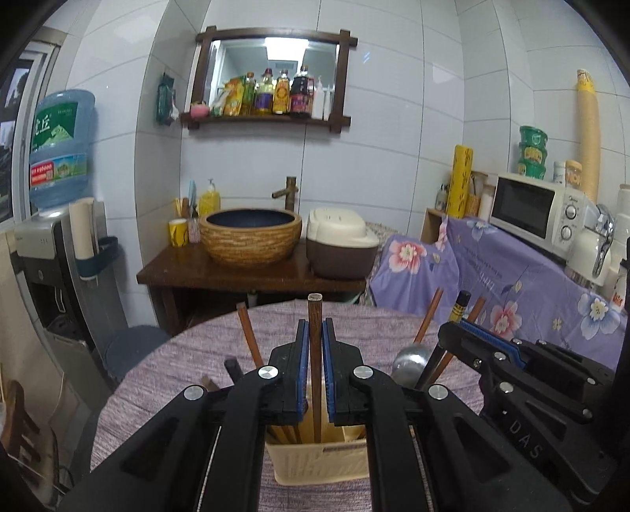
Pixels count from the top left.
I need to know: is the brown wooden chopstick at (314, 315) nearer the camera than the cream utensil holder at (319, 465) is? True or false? true
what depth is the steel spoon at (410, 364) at 202 mm
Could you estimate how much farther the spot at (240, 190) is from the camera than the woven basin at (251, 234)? 344 mm
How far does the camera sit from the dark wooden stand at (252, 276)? 735 mm
